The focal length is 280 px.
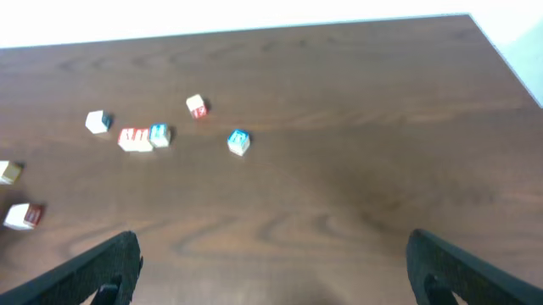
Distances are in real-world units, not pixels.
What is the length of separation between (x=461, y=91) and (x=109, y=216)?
73.6 cm

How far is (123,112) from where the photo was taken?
0.61m

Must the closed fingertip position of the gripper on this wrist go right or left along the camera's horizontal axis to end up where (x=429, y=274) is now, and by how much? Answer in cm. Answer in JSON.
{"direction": "right", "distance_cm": 4.7}

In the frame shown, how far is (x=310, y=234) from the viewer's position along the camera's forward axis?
44.0 cm

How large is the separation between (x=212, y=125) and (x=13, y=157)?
411mm

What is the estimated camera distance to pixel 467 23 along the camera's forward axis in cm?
69.6

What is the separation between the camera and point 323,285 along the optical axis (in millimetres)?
401

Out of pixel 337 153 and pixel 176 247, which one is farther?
pixel 337 153

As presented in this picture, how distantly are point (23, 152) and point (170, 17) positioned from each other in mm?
470

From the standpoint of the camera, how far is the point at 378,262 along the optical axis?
41.2 cm

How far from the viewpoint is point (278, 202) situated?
0.47 meters

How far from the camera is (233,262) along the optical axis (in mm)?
425

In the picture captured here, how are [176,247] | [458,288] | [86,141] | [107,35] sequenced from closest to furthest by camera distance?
[458,288] → [176,247] → [86,141] → [107,35]

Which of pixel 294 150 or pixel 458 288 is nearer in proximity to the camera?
pixel 458 288

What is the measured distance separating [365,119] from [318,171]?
15.6cm

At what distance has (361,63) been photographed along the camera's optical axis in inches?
25.25

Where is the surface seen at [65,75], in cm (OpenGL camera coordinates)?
(-51.0, 19.0, -68.4)

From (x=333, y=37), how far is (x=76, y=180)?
655mm

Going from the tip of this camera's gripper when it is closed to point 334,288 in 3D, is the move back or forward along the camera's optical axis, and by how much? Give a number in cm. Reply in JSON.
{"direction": "forward", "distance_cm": 30.3}

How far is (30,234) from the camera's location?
1.542 feet

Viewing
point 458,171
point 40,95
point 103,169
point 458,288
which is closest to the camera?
point 458,288

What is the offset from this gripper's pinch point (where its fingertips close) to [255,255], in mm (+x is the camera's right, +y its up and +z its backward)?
(-20, -128, -334)

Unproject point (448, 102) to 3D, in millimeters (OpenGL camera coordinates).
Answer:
(371, 102, -565)

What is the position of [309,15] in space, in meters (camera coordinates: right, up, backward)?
(0.109, 0.366, -0.739)

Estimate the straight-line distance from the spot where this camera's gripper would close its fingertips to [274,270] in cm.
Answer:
35.3

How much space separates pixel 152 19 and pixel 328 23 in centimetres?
47.6

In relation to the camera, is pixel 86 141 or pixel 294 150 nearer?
pixel 294 150
